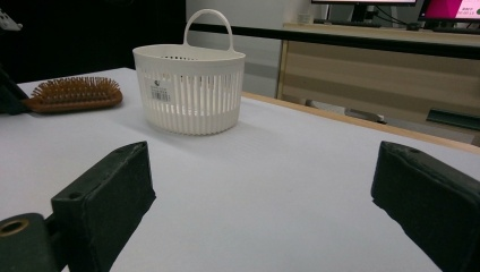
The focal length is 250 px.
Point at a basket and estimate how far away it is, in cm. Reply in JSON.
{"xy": [190, 76], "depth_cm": 29.3}
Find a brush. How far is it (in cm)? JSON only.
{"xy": [66, 94], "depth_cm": 39.3}
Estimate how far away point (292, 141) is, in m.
0.333
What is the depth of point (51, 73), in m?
1.265
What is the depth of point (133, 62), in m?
1.578
